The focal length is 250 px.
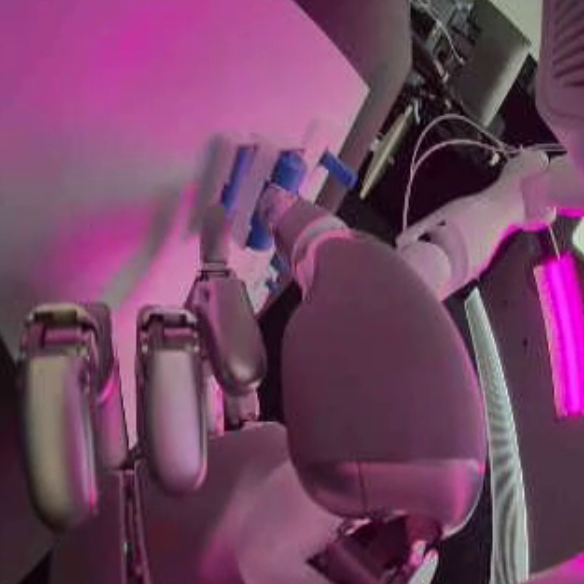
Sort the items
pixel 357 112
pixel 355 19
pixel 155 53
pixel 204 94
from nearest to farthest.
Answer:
pixel 155 53 → pixel 204 94 → pixel 355 19 → pixel 357 112

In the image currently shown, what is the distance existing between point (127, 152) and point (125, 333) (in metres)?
0.097

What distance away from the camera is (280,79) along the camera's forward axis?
0.131m

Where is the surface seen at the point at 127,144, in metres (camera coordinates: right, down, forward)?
(-0.060, -0.044, 0.073)

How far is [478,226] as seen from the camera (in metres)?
0.361

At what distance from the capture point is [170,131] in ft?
0.290

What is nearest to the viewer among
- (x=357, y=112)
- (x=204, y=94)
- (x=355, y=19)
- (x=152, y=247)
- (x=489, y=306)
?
(x=204, y=94)

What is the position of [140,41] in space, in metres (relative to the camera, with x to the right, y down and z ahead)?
(-0.047, -0.065, 0.055)

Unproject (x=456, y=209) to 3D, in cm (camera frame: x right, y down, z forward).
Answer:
(28.8, -11.0, 37.9)

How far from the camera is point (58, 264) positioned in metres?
0.069

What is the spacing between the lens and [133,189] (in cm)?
8.7

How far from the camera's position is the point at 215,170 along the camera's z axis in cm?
13.1

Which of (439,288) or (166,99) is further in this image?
(439,288)

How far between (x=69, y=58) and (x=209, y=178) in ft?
0.301

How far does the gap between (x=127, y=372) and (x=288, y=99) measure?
19.7 centimetres

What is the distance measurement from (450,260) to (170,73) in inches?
16.67

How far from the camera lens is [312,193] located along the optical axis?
34.2cm

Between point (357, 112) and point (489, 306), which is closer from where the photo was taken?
point (357, 112)

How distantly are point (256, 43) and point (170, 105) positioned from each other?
0.172 feet

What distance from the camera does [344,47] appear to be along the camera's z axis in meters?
0.174

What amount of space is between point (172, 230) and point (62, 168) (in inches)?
2.85

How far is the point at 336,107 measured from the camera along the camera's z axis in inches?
9.24

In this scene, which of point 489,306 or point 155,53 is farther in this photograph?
point 489,306
